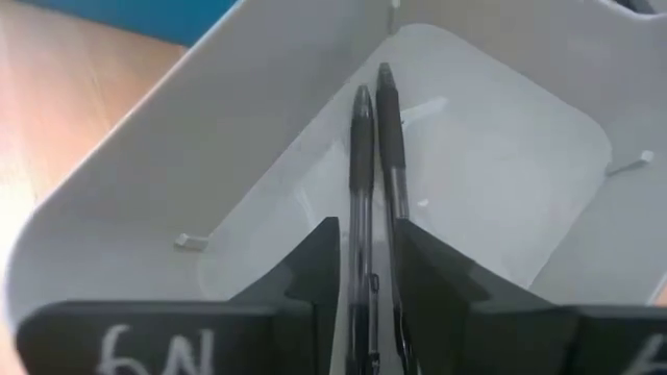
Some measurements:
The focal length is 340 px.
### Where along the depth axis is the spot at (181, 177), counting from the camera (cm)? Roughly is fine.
12

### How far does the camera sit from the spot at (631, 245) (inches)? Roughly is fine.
4

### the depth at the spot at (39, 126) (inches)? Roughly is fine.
7

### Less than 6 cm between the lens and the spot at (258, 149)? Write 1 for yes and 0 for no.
0

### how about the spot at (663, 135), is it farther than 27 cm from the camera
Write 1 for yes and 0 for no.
0

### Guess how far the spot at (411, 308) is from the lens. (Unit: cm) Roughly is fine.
9

